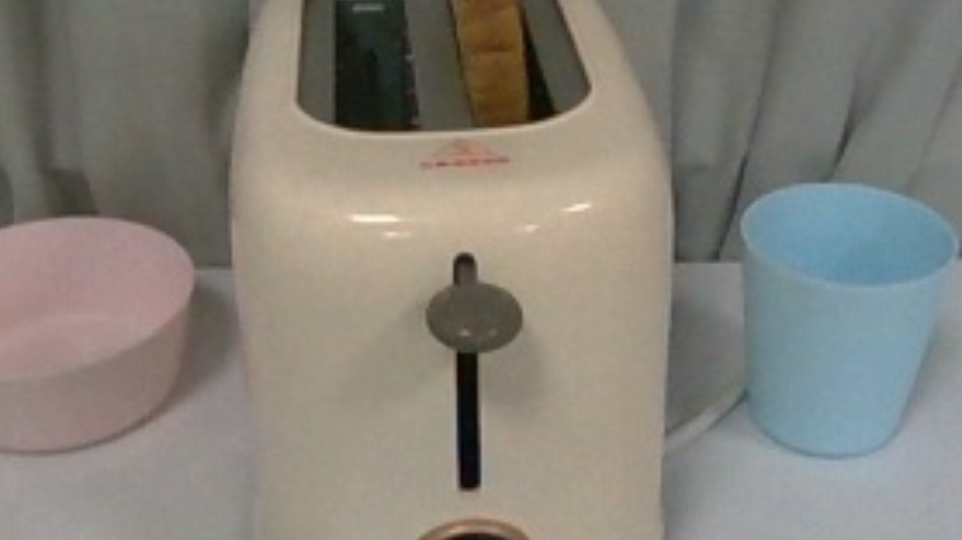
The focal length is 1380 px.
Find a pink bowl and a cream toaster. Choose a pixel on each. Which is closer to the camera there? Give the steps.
Pink bowl: at (43, 330), depth: about 59.2 cm
Cream toaster: at (451, 278), depth: about 36.4 cm
Depths: 36.4 < 59.2
Closer: cream toaster
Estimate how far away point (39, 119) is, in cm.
58.7
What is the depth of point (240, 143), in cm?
40.8
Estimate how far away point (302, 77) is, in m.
0.436
